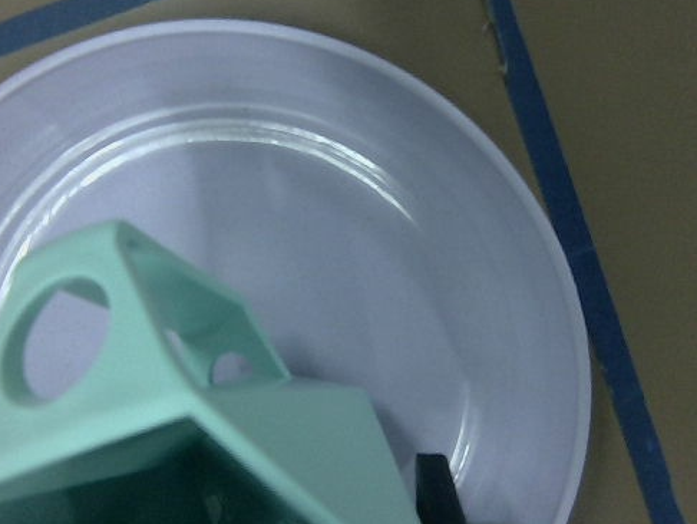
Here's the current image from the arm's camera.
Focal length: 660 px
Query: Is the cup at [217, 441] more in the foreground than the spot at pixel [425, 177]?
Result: yes
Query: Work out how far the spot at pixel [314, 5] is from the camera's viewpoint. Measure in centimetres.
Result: roughly 20 cm
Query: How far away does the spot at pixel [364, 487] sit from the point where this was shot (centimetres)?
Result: roughly 12 cm
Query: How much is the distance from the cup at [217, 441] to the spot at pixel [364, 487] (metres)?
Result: roughly 0.04 m
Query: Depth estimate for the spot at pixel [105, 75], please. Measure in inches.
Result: roughly 7 in
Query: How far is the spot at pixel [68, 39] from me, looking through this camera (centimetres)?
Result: roughly 20 cm
